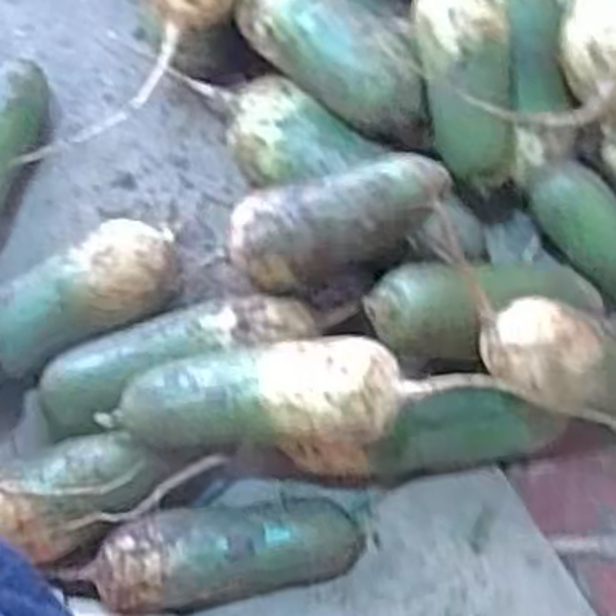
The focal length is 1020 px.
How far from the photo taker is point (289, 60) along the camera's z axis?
0.683m

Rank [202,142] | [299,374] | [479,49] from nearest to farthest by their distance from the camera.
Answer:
[299,374] < [479,49] < [202,142]

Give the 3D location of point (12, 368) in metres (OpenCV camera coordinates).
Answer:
(-0.193, 0.040, 0.682)

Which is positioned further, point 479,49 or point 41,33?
point 41,33

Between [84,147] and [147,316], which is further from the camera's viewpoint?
[84,147]

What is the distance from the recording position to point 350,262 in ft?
2.118

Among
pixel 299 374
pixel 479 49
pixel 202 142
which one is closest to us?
pixel 299 374

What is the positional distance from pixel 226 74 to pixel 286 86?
5.3cm

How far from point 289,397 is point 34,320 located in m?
0.201

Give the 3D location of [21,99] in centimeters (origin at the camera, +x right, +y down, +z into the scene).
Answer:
(-20.1, -14.7, 74.7)

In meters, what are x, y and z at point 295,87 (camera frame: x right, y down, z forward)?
(-0.007, -0.149, 0.703)

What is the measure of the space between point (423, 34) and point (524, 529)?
32.4cm

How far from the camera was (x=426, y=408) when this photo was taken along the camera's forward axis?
0.631m

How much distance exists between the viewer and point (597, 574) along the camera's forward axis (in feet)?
2.122

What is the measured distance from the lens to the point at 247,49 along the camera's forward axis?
0.714 metres

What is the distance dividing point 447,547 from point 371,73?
0.310 meters

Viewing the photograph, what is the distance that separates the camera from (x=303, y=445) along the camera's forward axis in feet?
2.055

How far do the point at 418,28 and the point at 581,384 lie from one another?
24.8 centimetres

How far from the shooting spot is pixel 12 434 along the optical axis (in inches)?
27.35

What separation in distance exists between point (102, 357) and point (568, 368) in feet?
0.980

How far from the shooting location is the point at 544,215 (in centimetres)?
67.4

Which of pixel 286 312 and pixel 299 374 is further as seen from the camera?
pixel 286 312

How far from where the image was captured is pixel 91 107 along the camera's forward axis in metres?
0.789
